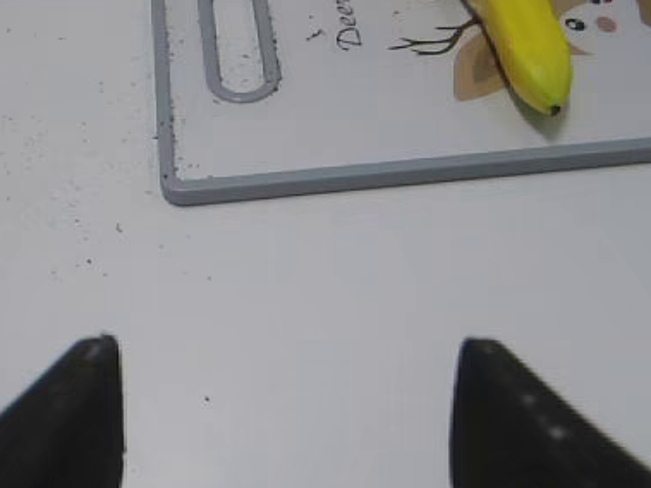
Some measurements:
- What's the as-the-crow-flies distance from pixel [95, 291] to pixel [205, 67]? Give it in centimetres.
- 14.4 centimetres
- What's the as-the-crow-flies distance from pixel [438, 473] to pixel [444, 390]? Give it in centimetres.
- 3.4 centimetres
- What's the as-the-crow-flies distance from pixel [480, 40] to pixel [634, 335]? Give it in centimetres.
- 18.3 centimetres
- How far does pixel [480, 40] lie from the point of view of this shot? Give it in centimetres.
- 46.5 centimetres
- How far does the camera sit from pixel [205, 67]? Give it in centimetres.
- 45.1 centimetres
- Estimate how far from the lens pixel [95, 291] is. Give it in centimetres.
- 37.7 centimetres
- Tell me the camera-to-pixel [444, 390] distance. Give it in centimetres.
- 35.6 centimetres
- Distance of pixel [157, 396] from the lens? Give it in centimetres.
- 35.1 centimetres
